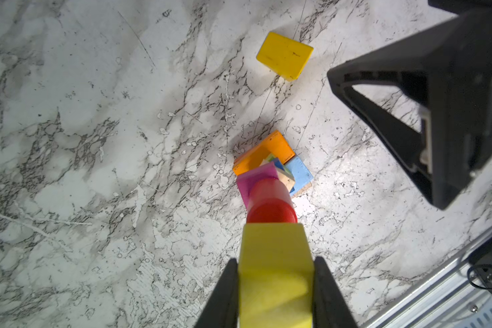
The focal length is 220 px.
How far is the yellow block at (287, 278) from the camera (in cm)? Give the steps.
Real size ≈ 2.7 cm
Edges: (239, 278), (313, 278)
Size in the image = 313 - 239 = 74 px
Distance from the camera = focal length * real size / size in the image = 220 * 2.7 / 74 = 8.0 cm
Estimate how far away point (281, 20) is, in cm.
22.3
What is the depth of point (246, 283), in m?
0.083
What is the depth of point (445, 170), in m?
0.075
